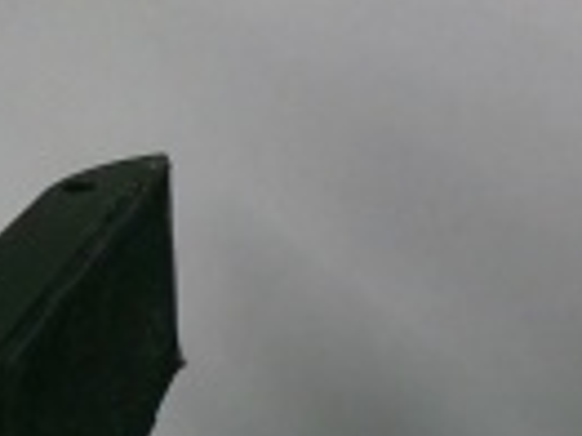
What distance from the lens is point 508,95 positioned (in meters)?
0.14

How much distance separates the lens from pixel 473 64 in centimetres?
14.3

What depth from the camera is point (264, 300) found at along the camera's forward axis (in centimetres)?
13.2

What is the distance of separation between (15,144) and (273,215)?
41 mm

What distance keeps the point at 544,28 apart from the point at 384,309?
5.1cm

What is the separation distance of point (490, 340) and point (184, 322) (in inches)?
1.60

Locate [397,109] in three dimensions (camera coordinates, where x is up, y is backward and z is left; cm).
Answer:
(1.6, -14.1, -1.6)

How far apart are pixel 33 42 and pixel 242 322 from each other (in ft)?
0.20

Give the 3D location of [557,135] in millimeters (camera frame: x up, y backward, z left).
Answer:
(12, -135, -39)

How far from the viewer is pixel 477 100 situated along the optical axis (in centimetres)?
14.0

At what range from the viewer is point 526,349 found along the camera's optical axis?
12.3 centimetres

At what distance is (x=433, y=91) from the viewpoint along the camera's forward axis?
0.14 meters

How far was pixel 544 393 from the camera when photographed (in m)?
0.12

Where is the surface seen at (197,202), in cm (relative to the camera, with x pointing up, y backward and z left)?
(0.2, -14.0, 1.3)

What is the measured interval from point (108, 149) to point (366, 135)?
38 mm

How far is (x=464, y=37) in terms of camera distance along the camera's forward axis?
0.14m

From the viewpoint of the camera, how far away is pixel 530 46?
0.467ft
